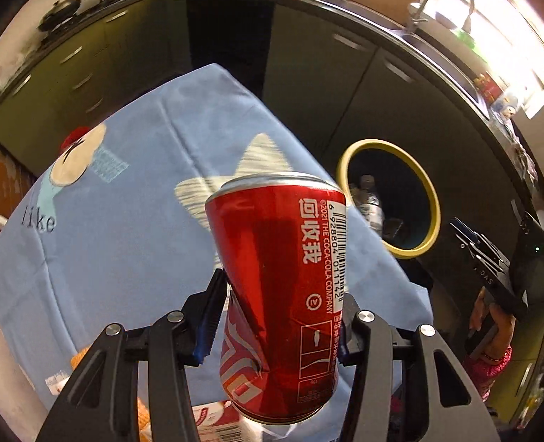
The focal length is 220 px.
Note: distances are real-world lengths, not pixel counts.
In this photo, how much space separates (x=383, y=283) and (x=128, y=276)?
29.7 cm

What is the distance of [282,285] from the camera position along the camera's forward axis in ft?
0.232

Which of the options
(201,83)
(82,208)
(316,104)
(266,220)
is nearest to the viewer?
(266,220)

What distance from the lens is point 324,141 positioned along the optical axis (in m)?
0.906

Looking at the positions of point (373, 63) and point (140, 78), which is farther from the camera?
point (140, 78)

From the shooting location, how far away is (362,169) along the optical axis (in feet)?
1.447

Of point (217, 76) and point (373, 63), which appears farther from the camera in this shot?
point (373, 63)

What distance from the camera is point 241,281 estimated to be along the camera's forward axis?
7.6 cm

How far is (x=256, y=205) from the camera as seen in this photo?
2.83 inches

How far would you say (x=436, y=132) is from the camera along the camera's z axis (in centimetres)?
49.4

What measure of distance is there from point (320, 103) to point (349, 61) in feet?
0.778

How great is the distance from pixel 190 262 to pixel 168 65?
1656 mm

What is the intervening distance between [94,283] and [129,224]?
8.6cm

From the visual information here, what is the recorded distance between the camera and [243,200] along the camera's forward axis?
0.073 m

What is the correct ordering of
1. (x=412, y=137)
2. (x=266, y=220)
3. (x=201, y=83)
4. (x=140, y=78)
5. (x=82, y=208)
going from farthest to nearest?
(x=140, y=78), (x=412, y=137), (x=201, y=83), (x=82, y=208), (x=266, y=220)

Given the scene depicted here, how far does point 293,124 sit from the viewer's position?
3.150 ft

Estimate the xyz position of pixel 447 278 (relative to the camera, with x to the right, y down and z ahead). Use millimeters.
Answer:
(974, 313, 880)

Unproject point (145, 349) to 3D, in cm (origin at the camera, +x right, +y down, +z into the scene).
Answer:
(-4.8, 4.9, 6.2)

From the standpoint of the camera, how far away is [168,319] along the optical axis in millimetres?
73

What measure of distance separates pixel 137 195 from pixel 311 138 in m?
0.871

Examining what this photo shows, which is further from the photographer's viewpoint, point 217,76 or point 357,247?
point 217,76

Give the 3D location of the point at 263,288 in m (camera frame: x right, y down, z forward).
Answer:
(-0.003, 0.023, 0.072)

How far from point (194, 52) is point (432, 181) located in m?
1.383
